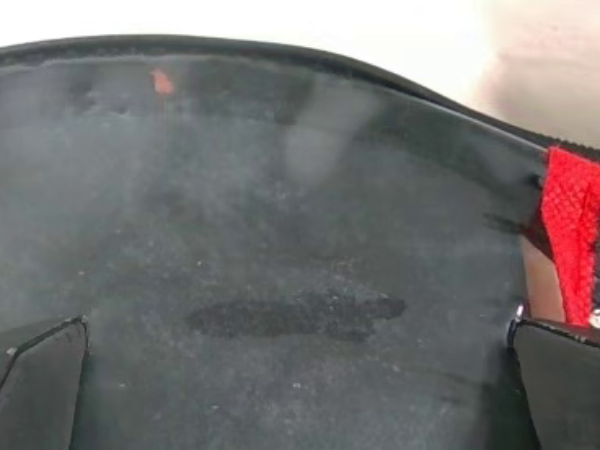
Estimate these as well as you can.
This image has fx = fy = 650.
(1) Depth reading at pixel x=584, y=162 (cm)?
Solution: roughly 11.3cm
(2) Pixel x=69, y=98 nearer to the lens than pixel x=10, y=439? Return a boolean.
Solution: false
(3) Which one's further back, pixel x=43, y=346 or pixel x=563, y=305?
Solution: pixel x=563, y=305
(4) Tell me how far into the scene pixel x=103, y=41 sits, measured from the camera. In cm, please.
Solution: roughly 15.3cm
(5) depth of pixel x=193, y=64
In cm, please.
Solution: roughly 15.0cm
